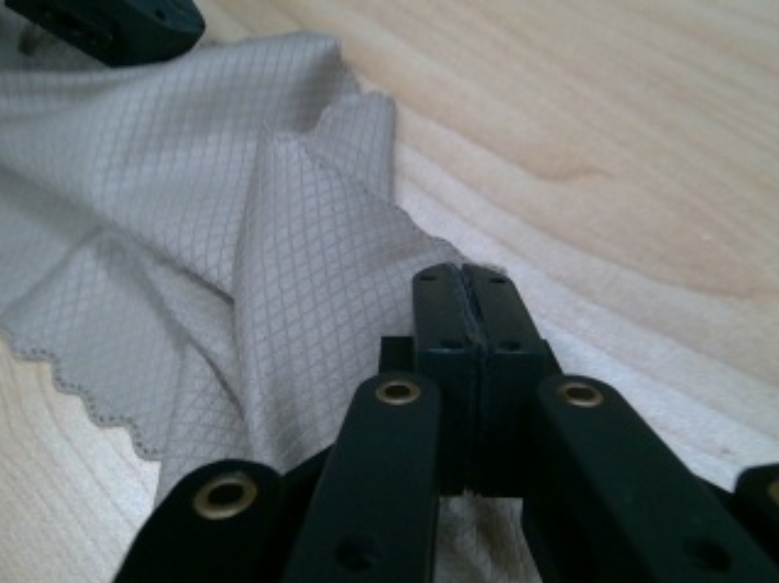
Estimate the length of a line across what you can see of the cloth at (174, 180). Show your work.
Actual size ≈ 11.0 cm
Edges: (10, 344), (318, 37)
Size in the image = √((318 - 10)² + (344 - 37)²) = 435 px
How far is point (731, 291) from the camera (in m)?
0.127
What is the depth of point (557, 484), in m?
0.065
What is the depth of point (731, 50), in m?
0.161
